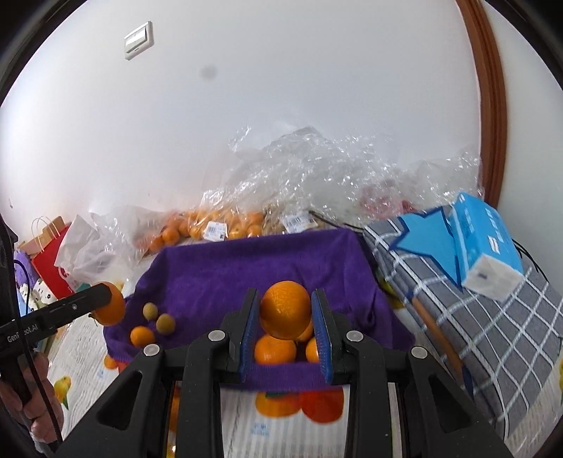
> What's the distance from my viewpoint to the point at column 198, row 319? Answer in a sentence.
The range from the camera to the point at column 198, row 319 is 25.4 cm.
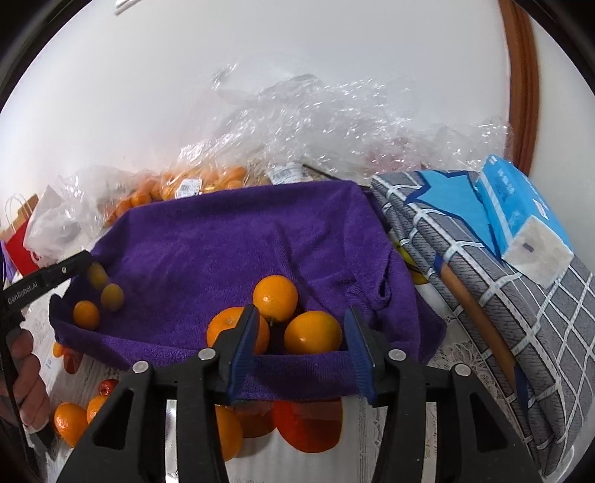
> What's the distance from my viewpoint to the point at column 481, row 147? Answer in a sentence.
The range from the camera to the point at column 481, row 147 is 29.6 cm.
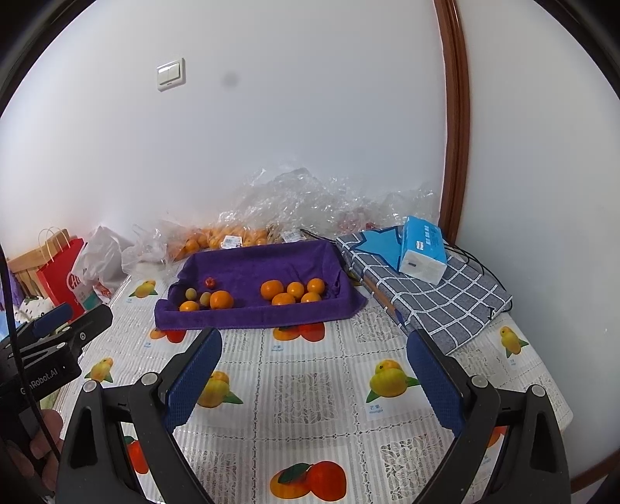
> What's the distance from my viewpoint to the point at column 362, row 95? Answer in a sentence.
The range from the camera to the point at column 362, row 95 is 50.9 cm.
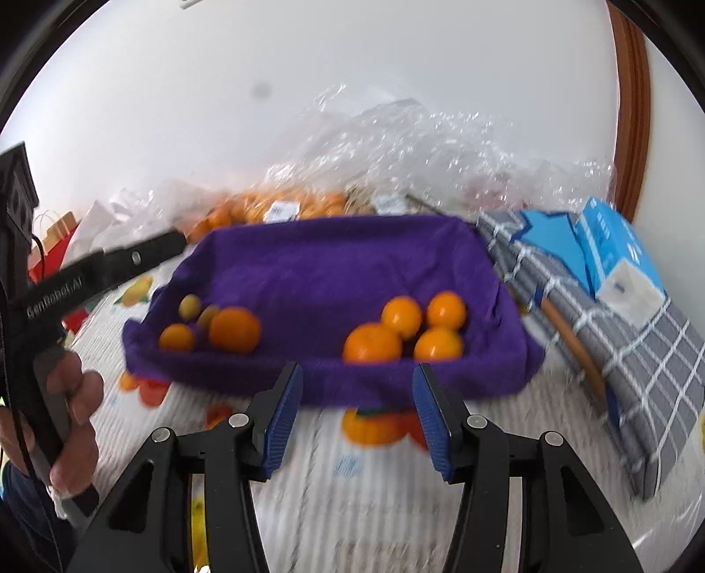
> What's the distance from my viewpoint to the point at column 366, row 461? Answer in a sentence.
The range from the camera to the point at column 366, row 461 is 15.0 cm.
